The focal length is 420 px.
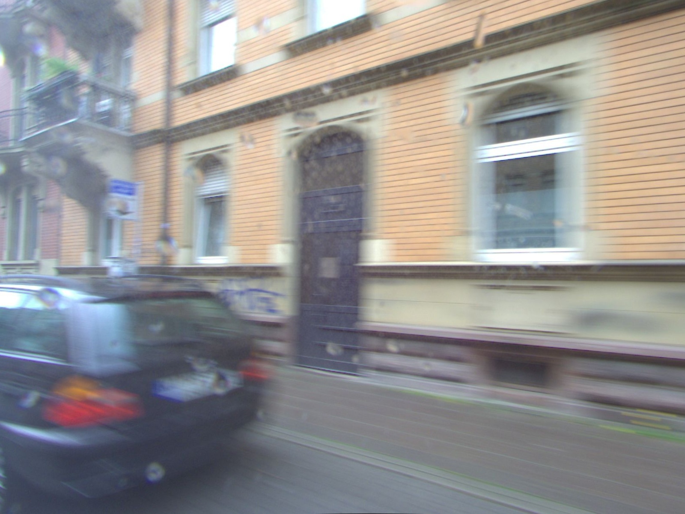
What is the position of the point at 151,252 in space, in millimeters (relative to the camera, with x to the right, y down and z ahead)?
(-3878, -95, 8818)

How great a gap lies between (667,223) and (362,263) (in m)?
3.70

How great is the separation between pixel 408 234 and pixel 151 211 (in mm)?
5837

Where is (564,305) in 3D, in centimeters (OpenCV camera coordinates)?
(242, 50, 443)

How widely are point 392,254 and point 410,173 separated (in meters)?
1.07

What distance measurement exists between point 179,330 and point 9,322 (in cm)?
110

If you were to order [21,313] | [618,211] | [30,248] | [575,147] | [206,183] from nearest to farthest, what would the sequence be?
[21,313]
[618,211]
[575,147]
[206,183]
[30,248]

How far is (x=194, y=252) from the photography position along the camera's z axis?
8.47 m

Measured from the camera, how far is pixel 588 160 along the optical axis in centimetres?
436

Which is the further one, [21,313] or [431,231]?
[431,231]

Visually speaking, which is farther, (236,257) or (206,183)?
(206,183)

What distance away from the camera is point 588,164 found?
172 inches

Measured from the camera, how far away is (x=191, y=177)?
8489 millimetres

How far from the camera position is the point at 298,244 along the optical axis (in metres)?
6.99

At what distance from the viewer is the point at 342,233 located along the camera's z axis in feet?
21.3

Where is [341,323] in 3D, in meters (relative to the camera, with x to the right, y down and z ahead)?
(0.00, 0.96, 6.32)

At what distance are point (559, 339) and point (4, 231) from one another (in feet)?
51.0

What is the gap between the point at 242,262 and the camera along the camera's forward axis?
24.3ft

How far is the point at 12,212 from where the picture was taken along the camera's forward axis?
13054 millimetres

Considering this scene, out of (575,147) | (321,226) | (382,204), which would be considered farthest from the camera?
(321,226)

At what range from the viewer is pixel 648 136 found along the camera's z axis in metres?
4.07

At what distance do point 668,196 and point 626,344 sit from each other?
1.46 meters

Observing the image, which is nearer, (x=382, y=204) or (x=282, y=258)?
(x=382, y=204)
